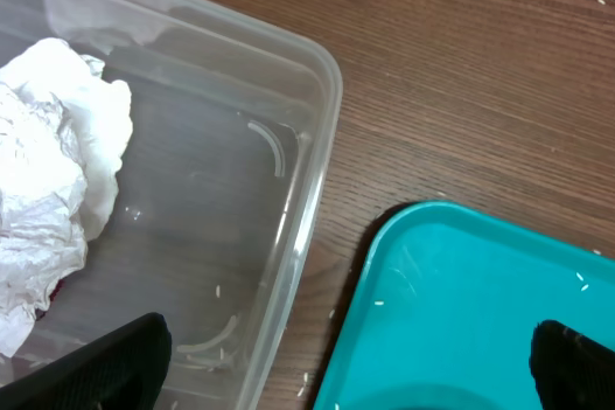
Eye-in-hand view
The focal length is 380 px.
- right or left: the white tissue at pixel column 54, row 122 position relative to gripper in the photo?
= left
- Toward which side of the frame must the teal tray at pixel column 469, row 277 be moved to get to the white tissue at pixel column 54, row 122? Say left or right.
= left
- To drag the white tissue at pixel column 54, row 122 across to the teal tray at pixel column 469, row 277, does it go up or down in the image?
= down
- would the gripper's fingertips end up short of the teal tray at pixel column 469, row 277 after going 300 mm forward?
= No.
